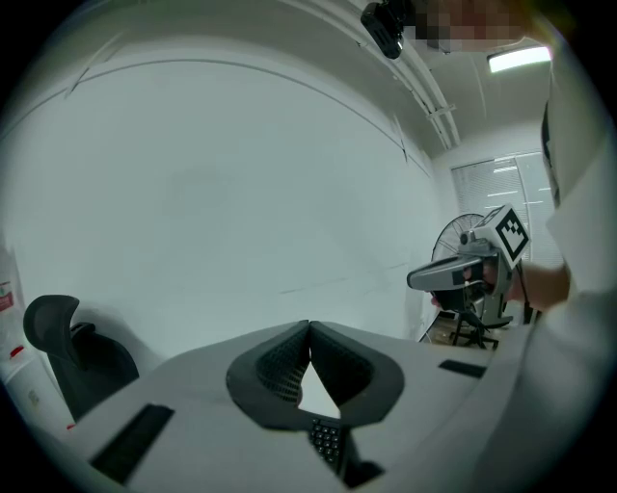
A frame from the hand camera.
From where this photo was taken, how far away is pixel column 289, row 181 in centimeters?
Approx. 51cm.
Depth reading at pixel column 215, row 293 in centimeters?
Approx. 37cm.
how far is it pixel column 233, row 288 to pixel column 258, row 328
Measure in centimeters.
Approx. 16cm.
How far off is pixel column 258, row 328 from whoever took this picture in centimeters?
Approx. 43cm.
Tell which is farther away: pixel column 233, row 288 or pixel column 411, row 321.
Pixel column 411, row 321.
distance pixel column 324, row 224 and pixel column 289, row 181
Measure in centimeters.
Approx. 22cm.
